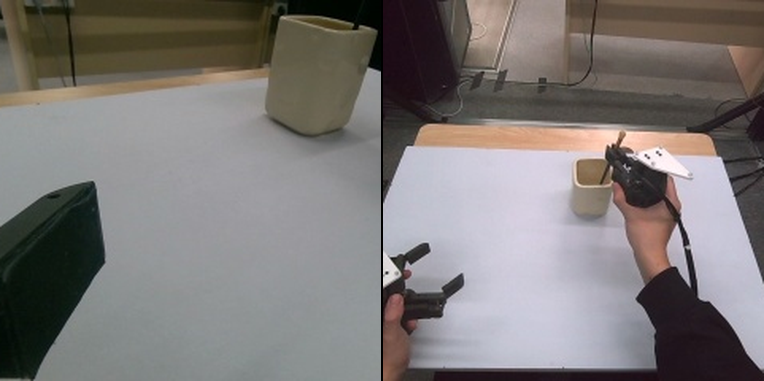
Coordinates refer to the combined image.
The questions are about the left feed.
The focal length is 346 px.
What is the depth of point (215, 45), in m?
1.792
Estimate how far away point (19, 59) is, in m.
1.504
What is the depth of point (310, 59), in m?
0.331
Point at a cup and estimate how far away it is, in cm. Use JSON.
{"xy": [316, 75], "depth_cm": 33.4}
